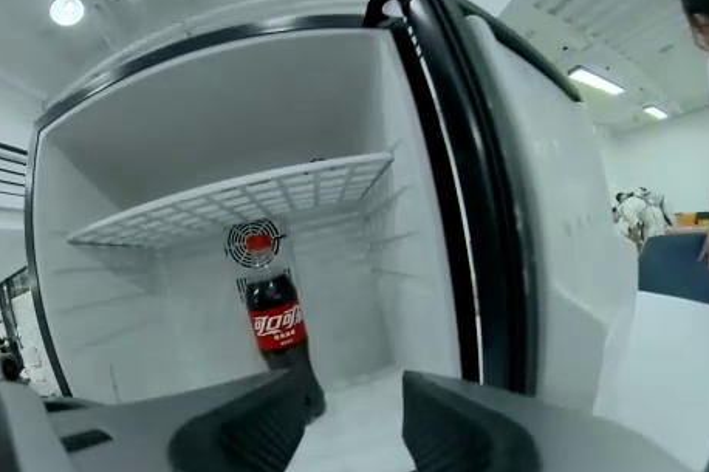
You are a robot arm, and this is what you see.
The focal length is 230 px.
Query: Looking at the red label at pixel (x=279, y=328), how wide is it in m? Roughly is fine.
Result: 0.05
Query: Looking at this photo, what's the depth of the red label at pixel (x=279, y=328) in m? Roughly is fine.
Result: 0.25
